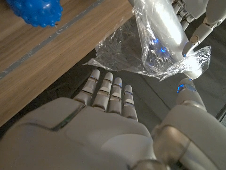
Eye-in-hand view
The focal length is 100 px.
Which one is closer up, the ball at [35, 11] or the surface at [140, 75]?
The ball at [35, 11]
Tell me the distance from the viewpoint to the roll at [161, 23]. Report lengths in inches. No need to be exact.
6 inches
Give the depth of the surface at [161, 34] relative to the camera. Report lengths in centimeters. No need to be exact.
16 centimeters
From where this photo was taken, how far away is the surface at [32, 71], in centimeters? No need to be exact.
35 centimeters
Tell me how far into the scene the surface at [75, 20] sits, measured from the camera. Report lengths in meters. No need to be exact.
0.31 meters
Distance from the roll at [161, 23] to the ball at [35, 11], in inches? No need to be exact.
7 inches
